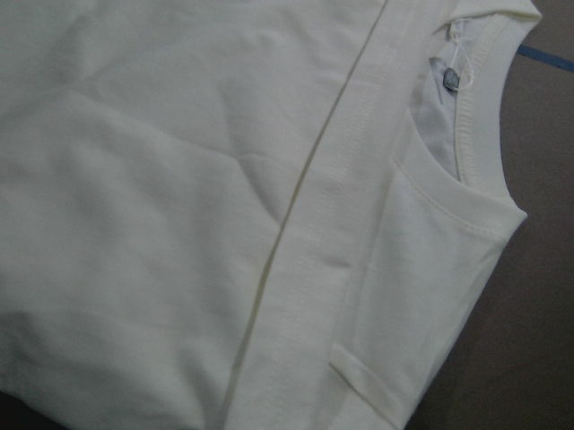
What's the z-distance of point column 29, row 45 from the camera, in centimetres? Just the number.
24.4
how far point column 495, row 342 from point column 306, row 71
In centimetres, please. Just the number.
18.5
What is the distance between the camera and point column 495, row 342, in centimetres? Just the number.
20.0
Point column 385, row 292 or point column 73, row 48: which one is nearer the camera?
point column 385, row 292
